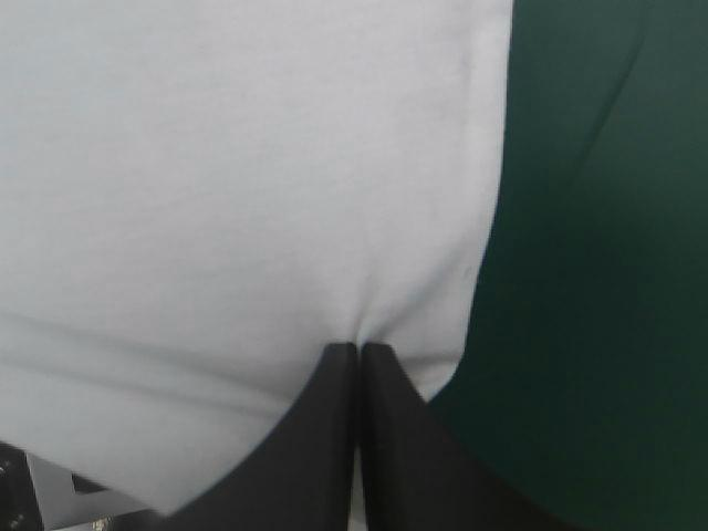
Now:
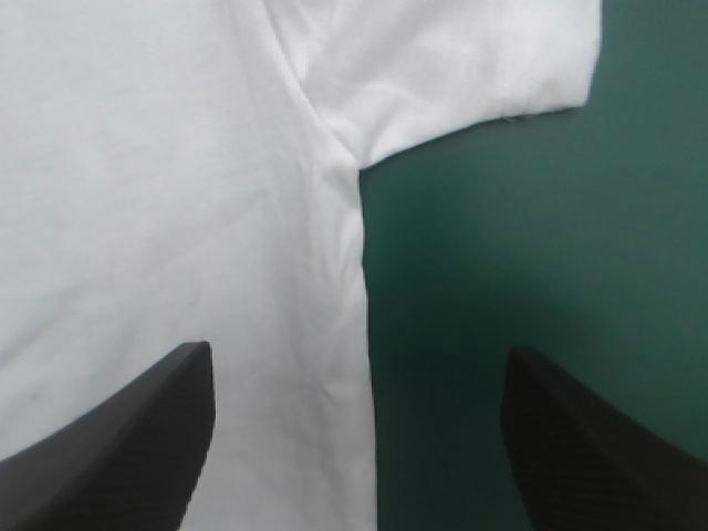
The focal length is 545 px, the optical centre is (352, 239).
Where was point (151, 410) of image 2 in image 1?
on the gripper
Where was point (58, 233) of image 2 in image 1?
out of view
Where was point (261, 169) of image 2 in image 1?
out of view
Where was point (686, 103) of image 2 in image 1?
out of view
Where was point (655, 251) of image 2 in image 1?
out of view
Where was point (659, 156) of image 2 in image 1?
out of view
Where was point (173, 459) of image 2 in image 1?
on the gripper
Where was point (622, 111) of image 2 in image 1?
out of view
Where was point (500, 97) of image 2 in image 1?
out of view
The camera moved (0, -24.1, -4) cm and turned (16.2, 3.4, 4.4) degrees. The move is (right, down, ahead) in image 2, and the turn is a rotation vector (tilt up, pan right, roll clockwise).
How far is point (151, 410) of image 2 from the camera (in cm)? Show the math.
Same point in image 1: it moves with the camera, so can't triangulate
Estimated depth ~ 8.9 cm
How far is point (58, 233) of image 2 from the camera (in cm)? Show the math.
Same point in image 1: out of view, so can't triangulate
Estimated depth ~ 16.3 cm
